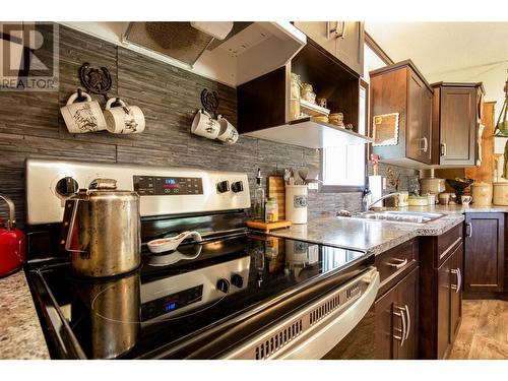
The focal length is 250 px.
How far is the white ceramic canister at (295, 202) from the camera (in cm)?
131.2
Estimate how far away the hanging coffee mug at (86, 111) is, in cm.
72.4
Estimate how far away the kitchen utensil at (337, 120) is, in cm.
141.7
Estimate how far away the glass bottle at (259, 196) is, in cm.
125.2
